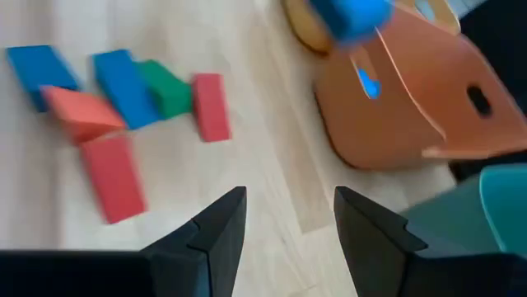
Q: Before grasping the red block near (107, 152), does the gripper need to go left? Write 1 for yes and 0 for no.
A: 1
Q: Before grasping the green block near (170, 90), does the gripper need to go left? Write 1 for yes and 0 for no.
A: 1
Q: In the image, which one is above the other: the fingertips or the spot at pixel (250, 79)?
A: The spot at pixel (250, 79)
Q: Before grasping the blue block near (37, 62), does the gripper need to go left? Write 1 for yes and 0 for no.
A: 1
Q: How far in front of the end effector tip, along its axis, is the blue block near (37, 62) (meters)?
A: Approximately 0.112 m
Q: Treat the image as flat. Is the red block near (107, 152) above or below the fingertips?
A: Above
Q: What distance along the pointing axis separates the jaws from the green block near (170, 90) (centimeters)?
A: Approximately 14.0 cm
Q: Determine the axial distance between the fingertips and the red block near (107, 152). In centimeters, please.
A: Approximately 7.8 cm
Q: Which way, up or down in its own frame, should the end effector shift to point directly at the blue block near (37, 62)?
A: Up
